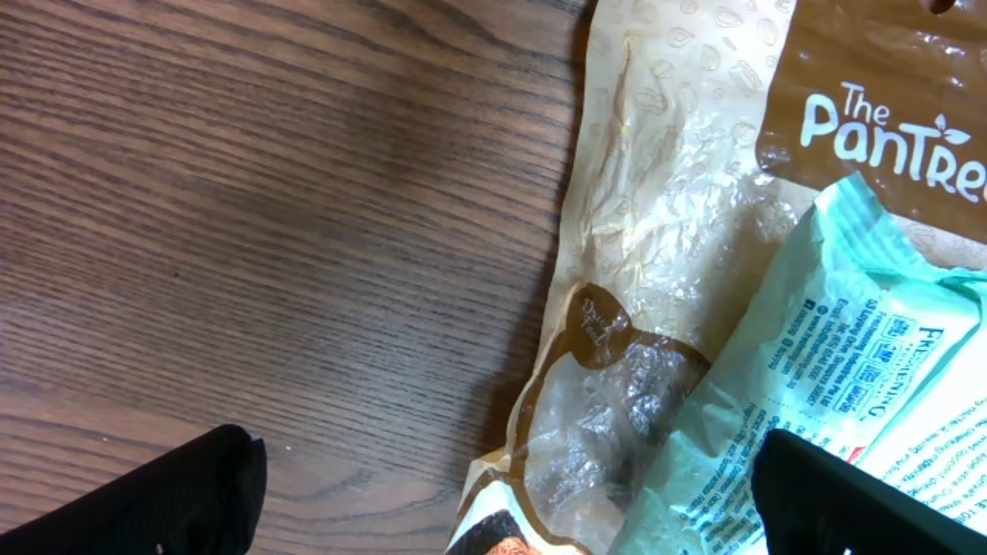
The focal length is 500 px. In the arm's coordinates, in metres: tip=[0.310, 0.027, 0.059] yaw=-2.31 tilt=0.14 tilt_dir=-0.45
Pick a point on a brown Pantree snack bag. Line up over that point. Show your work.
Brown Pantree snack bag: pixel (759, 97)
Spot straight below the gripper: (501, 317)
Gap right in the picture ≈ 0.058 m
Gap up in the picture ≈ 0.067 m
Picture right, in the arm's axes = (cos(yaw), sin(yaw)) = (cos(-2.31), sin(-2.31)) = (-0.674, -0.739)
Picture up, in the arm's axes = (-sin(yaw), cos(yaw)) = (0.739, -0.674)
Move = gap right × picture right + gap up × picture up = 0.058 × (-0.674, -0.739) + 0.067 × (0.739, -0.674) = (0.010, -0.088) m
Goal = tip + move = (0.310, 0.027) + (0.010, -0.088) = (0.320, -0.061) m
Distance to move = √(0.010² + (-0.088)²) = 0.089 m
Lined up already (within 0.02 m)? 0.089 ≥ 0.02, so no
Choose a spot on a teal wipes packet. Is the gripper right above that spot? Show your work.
Teal wipes packet: pixel (858, 333)
Spot straight below the gripper: (501, 317)
Gap right in the picture ≈ 0.069 m
Gap up in the picture ≈ 0.024 m (measured in the arm's xy plane; from this camera angle, the point appears below the landing spot)
Picture right, in the arm's axes = (cos(yaw), sin(yaw)) = (cos(-2.31), sin(-2.31)) = (-0.674, -0.739)
Picture up, in the arm's axes = (-sin(yaw), cos(yaw)) = (0.739, -0.674)
Move = gap right × picture right + gap up × picture up = 0.069 × (-0.674, -0.739) + 0.024 × (0.739, -0.674) = (-0.029, -0.067) m
Goal = tip + move = (0.310, 0.027) + (-0.029, -0.067) = (0.281, -0.040) m
Distance to move = √((-0.029)² + (-0.067)²) = 0.073 m
Lined up (within 0.02 m)? 0.073 ≥ 0.02, so no
